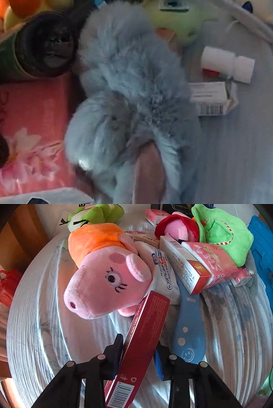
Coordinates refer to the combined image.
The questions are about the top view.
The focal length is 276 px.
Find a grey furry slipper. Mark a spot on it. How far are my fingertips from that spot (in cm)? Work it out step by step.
Where the fingertips would meet: at (168, 196), depth ≈ 12.9 cm
Grey furry slipper: at (136, 111), depth ≈ 17.4 cm
Forward = object depth − fingertip depth = 17.4 − 12.9 = 4.5 cm
Right of the fingertips ≈ -2.0 cm
Down from the fingertips ≈ -4.2 cm
Distance = √(forward² + right² + down²) = √(4.5² + (-2.0)² + (-4.2)²) = 6.5 cm
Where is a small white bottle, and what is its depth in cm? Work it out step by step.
Location: (226, 63)
Edges: (201, 56), (253, 73)
Size in the image = √((253 − 201)² + (73 − 56)²) = 55 px
True size ≈ 5.1 cm
Depth = focal length × true size ÷ size in the image = 276 × 5.1 ÷ 55 = 25.6 cm
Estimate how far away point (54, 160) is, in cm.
18.7
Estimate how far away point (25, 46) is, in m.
0.172
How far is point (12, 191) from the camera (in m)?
0.177
